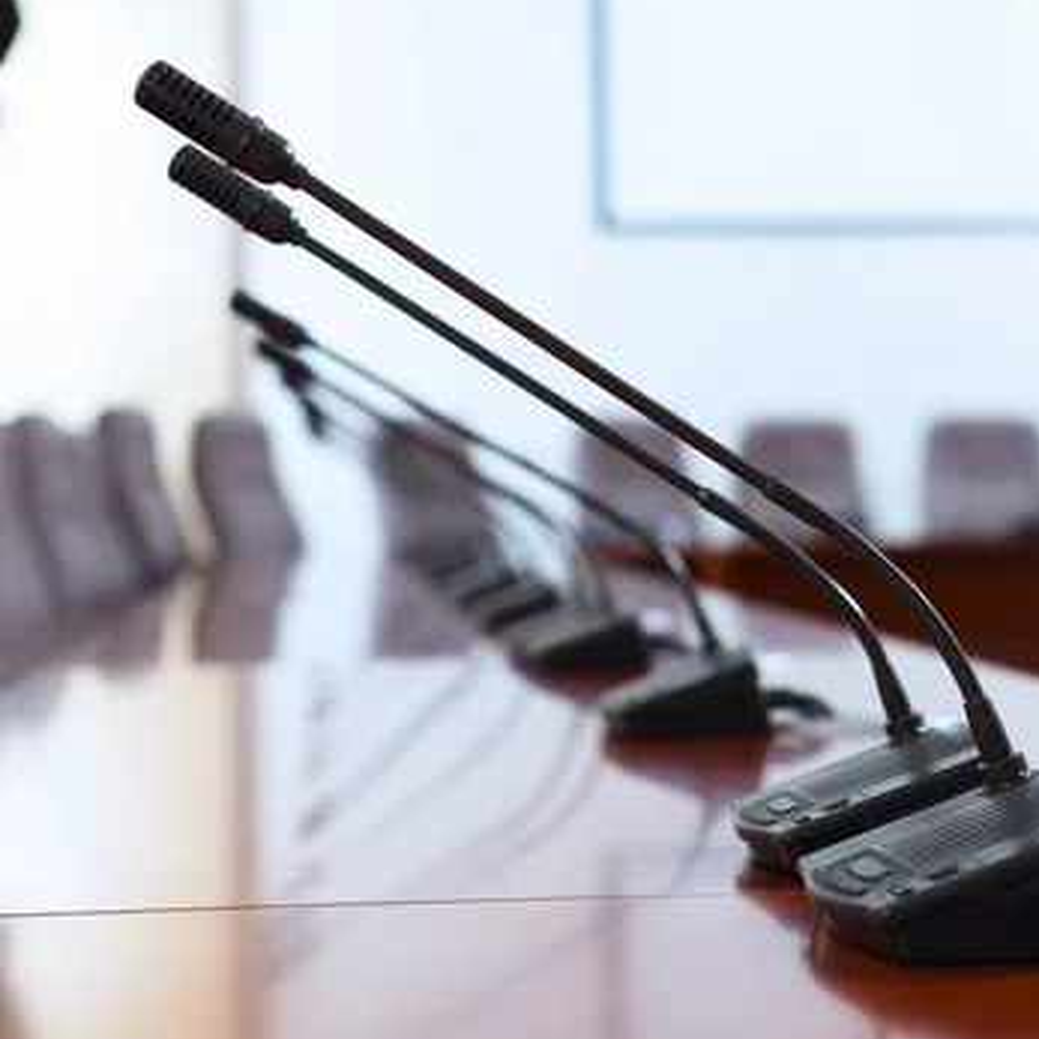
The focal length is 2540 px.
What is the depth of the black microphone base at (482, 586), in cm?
431.6
